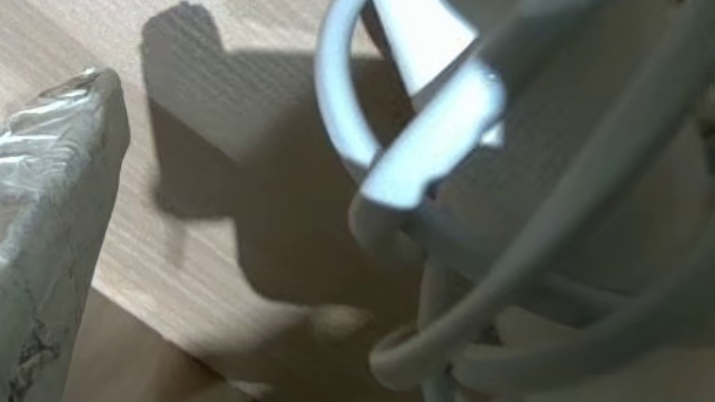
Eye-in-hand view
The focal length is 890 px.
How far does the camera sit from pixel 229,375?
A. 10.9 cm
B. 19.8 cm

B.

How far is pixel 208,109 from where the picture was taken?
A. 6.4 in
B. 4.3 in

A.

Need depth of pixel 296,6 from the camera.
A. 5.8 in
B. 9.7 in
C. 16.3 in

A.

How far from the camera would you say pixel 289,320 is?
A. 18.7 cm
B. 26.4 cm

A.

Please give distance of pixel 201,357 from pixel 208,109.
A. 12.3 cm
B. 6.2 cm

B.

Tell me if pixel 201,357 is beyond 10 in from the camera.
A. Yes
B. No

B.

